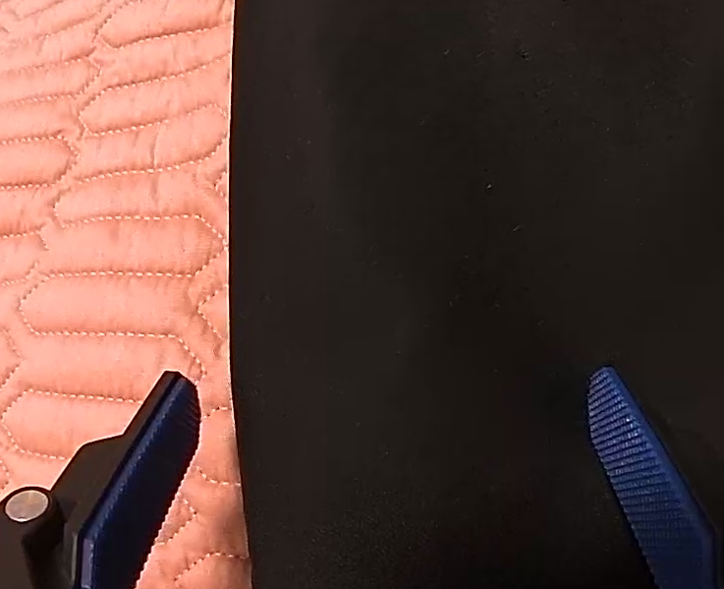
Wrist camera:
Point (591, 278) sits 6.3 inches from the camera.
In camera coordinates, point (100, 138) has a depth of 8.3 inches.
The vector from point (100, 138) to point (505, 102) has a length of 5.8 inches.
